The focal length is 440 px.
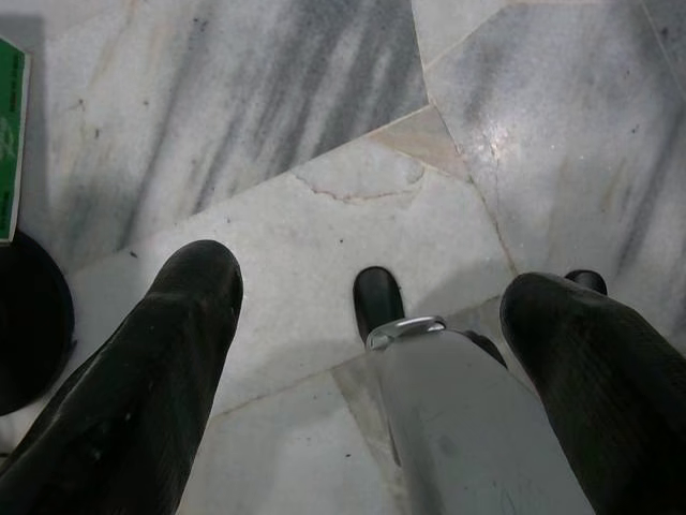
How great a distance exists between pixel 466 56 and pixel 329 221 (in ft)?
0.984

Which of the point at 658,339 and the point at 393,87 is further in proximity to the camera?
the point at 393,87

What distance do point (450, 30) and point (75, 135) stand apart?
55.5 cm

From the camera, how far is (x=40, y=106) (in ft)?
2.047

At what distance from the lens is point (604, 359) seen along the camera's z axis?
69mm

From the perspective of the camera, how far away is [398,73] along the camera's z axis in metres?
0.614

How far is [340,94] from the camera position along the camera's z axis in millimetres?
619

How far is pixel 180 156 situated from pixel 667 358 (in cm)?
65.5

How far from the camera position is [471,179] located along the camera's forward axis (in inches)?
24.56

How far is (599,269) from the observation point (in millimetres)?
631

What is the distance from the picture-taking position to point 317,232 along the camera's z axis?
633mm

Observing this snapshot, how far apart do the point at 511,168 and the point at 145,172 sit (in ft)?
1.728

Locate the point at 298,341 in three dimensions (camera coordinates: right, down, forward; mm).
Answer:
(-72, 125, 644)

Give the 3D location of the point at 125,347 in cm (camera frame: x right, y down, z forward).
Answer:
(-3.2, 1.3, 6.3)

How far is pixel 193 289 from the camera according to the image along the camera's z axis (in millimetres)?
78

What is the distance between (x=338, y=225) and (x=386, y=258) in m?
0.083

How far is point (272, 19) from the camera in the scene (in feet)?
2.005

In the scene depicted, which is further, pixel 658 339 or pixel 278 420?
pixel 278 420

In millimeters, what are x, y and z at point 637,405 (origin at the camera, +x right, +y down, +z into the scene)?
(41, 21, 62)

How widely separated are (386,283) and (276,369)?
0.207 meters

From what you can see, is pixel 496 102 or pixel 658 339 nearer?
pixel 658 339
